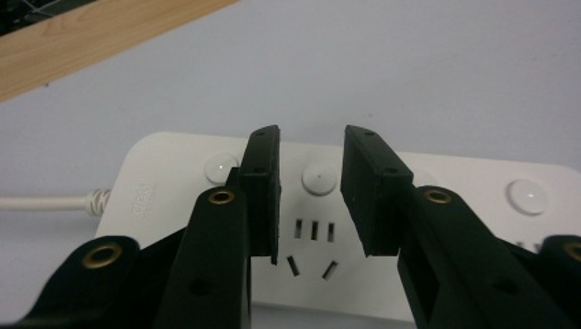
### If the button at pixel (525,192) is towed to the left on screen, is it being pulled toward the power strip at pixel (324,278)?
Yes.

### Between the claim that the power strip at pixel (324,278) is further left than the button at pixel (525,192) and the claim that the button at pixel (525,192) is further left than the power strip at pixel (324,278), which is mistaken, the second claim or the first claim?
The second claim.

